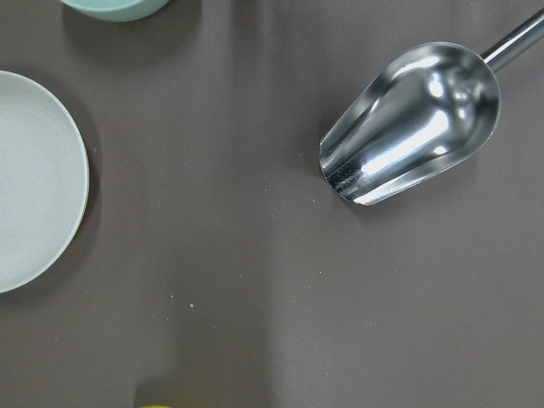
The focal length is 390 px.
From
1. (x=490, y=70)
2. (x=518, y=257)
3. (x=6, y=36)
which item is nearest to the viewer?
(x=490, y=70)

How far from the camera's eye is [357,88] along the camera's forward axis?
351mm

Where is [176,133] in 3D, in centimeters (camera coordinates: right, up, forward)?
(-8.8, 6.3, 36.0)

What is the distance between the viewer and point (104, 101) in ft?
1.204

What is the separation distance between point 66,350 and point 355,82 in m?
0.356

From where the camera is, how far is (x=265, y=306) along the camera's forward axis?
345mm

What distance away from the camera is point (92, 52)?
371mm

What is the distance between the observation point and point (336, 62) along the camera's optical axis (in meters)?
0.353

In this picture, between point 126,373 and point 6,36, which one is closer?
point 126,373

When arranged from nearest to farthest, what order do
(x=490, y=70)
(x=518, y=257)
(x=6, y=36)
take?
(x=490, y=70), (x=518, y=257), (x=6, y=36)

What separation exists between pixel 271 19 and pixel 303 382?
0.326 m

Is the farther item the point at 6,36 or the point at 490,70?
the point at 6,36

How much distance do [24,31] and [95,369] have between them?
1.068 ft

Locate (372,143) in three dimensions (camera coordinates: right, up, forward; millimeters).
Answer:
(82, 49, 324)

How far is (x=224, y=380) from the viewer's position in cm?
34.4

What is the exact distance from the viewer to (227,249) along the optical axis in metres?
0.350

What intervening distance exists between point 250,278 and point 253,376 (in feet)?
0.279

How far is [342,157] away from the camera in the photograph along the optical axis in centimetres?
33.3

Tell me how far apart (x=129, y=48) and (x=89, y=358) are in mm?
286

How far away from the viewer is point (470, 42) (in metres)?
0.347

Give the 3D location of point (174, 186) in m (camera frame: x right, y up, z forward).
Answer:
(-0.089, 0.015, 0.357)

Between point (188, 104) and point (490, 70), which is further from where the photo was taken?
point (188, 104)
